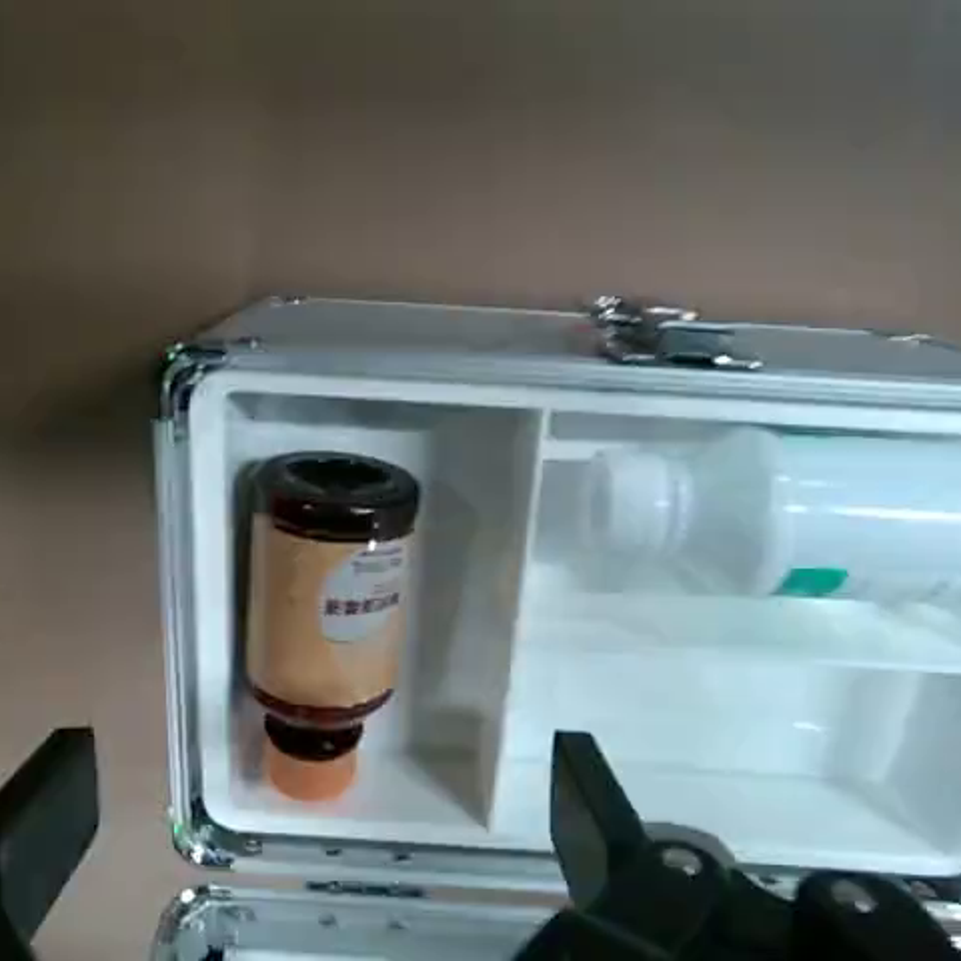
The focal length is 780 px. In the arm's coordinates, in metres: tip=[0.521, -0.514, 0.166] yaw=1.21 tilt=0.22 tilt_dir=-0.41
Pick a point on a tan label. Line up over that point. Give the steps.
Tan label: at (329, 601)
Spot straight below the gripper: (342, 626)
Offset right in the image ≈ -0.002 m
Offset up in the image ≈ 0.007 m
Image right, in the arm's axes = (cos(yaw), sin(yaw)) = (cos(1.21), sin(1.21)) = (0.353, 0.936)
Image up, in the arm's axes = (-sin(yaw), cos(yaw)) = (-0.936, 0.353)
Move = offset right × image right + offset up × image up = -0.002 × (0.353, 0.936) + 0.007 × (-0.936, 0.353) = (-0.007, 0.001) m
New position = tip + move = (0.521, -0.514) + (-0.007, 0.001) = (0.514, -0.513) m
Length of the move = √((-0.007)² + 0.001²) = 0.007 m
Lined up before moving (within 0.02 m)? 0.007 < 0.02, so yes
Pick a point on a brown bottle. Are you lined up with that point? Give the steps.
Brown bottle: at (333, 525)
Spot straight below the gripper: (342, 626)
Offset right in the image ≈ -0.002 m
Offset up in the image ≈ 0.027 m
Image right, in the arm's axes = (cos(yaw), sin(yaw)) = (cos(1.21), sin(1.21)) = (0.353, 0.936)
Image up, in the arm's axes = (-sin(yaw), cos(yaw)) = (-0.936, 0.353)
Move = offset right × image right + offset up × image up = -0.002 × (0.353, 0.936) + 0.027 × (-0.936, 0.353) = (-0.026, 0.008) m
New position = tip + move = (0.521, -0.514) + (-0.026, 0.008) = (0.495, -0.506) m
Length of the move = √((-0.026)² + 0.008²) = 0.027 m
Lined up (within 0.02 m)? 0.027 ≥ 0.02, so no
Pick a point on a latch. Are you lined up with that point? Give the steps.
Latch: at (639, 331)
Spot straight below the gripper: (342, 626)
Offset right in the image ≈ 0.073 m
Offset up in the image ≈ 0.072 m
Image right, in the arm's axes = (cos(yaw), sin(yaw)) = (cos(1.21), sin(1.21)) = (0.353, 0.936)
Image up, in the arm's axes = (-sin(yaw), cos(yaw)) = (-0.936, 0.353)
Move = offset right × image right + offset up × image up = 0.073 × (0.353, 0.936) + 0.072 × (-0.936, 0.353) = (-0.042, 0.094) m
New position = tip + move = (0.521, -0.514) + (-0.042, 0.094) = (0.479, -0.420) m
Length of the move = √((-0.042)² + 0.094²) = 0.103 m
Lined up (within 0.02 m)? 0.103 ≥ 0.02, so no
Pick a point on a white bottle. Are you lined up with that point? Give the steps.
White bottle: at (751, 511)
Spot straight below the gripper: (342, 626)
Offset right in the image ≈ 0.101 m
Offset up in the image ≈ 0.031 m
Image right, in the arm's axes = (cos(yaw), sin(yaw)) = (cos(1.21), sin(1.21)) = (0.353, 0.936)
Image up, in the arm's axes = (-sin(yaw), cos(yaw)) = (-0.936, 0.353)
Move = offset right × image right + offset up × image up = 0.101 × (0.353, 0.936) + 0.031 × (-0.936, 0.353) = (0.007, 0.105) m
New position = tip + move = (0.521, -0.514) + (0.007, 0.105) = (0.528, -0.409) m
Length of the move = √(0.007² + 0.105²) = 0.105 m
Lined up (within 0.02 m)? 0.105 ≥ 0.02, so no
